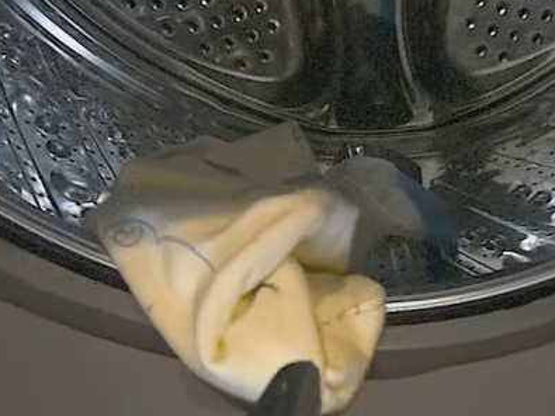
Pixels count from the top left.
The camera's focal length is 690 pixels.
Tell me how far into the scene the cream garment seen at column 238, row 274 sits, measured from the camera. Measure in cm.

19.8 centimetres

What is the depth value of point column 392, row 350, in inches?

8.4 inches

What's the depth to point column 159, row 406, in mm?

203 millimetres

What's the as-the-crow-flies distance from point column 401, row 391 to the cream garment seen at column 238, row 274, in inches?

2.3 inches

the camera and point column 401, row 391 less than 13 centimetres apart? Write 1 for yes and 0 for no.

0

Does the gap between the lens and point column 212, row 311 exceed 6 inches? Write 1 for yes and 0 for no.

1

